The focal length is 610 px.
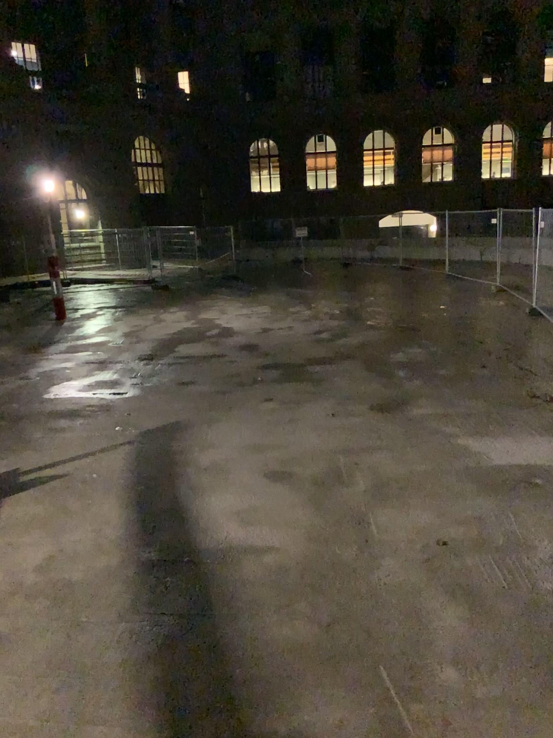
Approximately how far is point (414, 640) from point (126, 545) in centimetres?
191

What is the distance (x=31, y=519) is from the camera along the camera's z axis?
436cm

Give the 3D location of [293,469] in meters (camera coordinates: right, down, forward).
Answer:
(0.15, 0.88, 4.95)

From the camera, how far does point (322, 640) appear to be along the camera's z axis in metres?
3.05

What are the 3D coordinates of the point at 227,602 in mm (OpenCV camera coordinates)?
(-262, 1325, 3355)

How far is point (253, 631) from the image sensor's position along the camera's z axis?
313cm

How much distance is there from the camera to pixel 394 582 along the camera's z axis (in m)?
3.45

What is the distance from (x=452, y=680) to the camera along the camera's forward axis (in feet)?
9.10

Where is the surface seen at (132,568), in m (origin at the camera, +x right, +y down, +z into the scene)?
(-0.87, 1.26, 3.71)

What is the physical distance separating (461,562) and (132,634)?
1.90 m

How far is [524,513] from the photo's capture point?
4078 millimetres

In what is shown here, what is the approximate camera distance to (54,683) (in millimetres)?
2877

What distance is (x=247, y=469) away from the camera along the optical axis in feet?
16.3

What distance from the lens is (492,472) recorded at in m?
4.67

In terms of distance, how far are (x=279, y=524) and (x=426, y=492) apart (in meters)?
1.12

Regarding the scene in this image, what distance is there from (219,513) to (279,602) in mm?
1084
